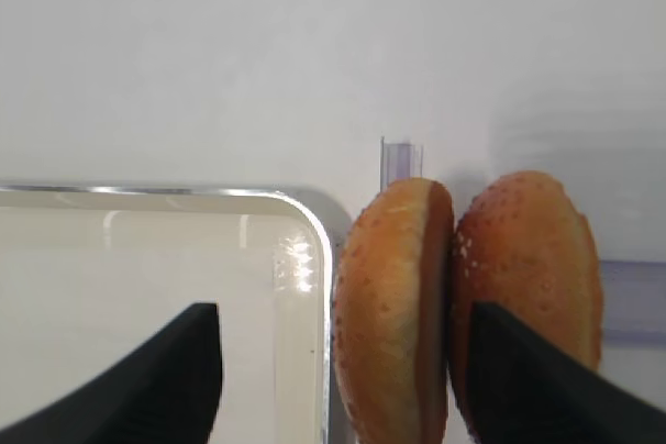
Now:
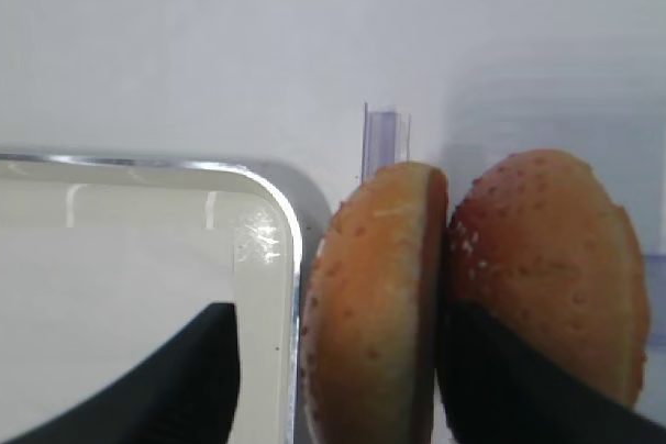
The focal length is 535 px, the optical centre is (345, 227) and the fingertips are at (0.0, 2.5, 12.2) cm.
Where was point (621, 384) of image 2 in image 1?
[583, 352]
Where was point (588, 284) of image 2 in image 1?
[552, 275]
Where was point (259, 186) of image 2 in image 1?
[292, 207]
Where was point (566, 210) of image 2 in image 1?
[537, 218]
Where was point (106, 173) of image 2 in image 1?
[146, 200]
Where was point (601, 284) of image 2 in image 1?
[563, 274]
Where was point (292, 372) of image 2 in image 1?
[326, 368]
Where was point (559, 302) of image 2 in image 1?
[531, 290]
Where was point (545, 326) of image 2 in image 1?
[521, 310]
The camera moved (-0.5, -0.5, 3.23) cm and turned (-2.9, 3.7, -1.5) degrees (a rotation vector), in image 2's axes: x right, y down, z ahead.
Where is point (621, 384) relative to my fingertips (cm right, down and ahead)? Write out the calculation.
Same point in image 1: (583, 352)
Lens distortion: small
Without the rotation = (583, 352) rotated by (2.9, -3.7, 1.5) degrees = (538, 326)
Disparity in x = 538 - 621 = -83 px
Pixels from centre = 538 - 345 = 193 px
Depth = (focal length × move right - pixels from centre × move ahead) / disparity = (535 × (-0.5) - 193 × 3.23) / (-83) = (-267.5 - 623.39) / (-83) = -890.89 / (-83) = 10.7 cm
Right of the camera = (x - centre x) × depth / focal length = (621 - 345) × 10.7 / 535 = 5.5 cm
Down from the camera = (y - centre y) × depth / focal length = (384 - 227) × 10.7 / 535 = 3.1 cm
Offset = (right, down, depth) - fingertips = (5.5, 3.1, 10.7) - (0.0, 2.5, 12.2) = (5.5, 0.6, -1.5) cm
Would the fingertips close on that exact spot? no
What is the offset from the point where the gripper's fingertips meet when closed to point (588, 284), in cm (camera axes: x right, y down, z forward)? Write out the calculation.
Same point in image 1: (552, 275)
Lens distortion: small
Without the rotation = (552, 275) rotated by (2.9, -3.7, 1.5) degrees = (512, 252)
Disparity in x = 512 - 588 = -76 px
Pixels from centre = 512 - 345 = 167 px
Depth = (focal length × move right - pixels from centre × move ahead) / disparity = (535 × (-0.5) - 167 × 3.23) / (-76) = (-267.5 - 539.41) / (-76) = -806.91 / (-76) = 10.6 cm
Right of the camera = (x - centre x) × depth / focal length = (588 - 345) × 10.6 / 535 = 4.8 cm
Down from the camera = (y - centre y) × depth / focal length = (284 - 227) × 10.6 / 535 = 1.1 cm
Offset = (right, down, depth) - fingertips = (4.8, 1.1, 10.6) - (0.0, 2.5, 12.2) = (4.8, -1.4, -1.6) cm
Would the fingertips close on that exact spot? no
